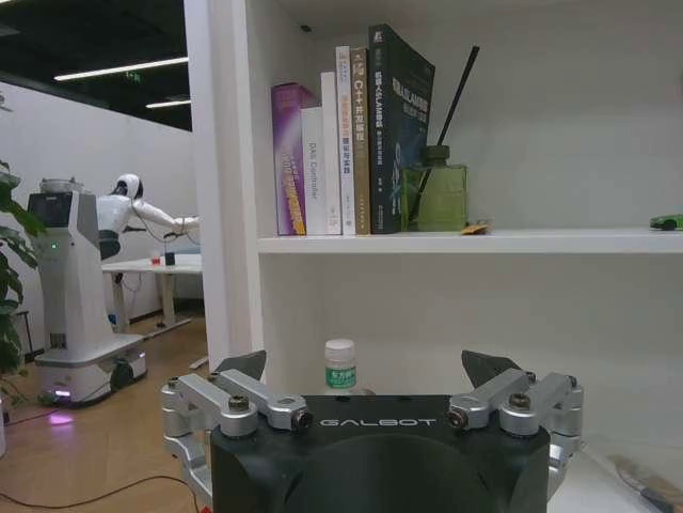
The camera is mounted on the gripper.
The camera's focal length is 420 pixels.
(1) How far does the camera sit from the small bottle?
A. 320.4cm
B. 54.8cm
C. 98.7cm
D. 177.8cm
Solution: B. 54.8cm
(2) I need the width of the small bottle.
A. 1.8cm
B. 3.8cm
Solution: B. 3.8cm
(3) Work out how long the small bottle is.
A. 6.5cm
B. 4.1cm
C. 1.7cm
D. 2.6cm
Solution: A. 6.5cm
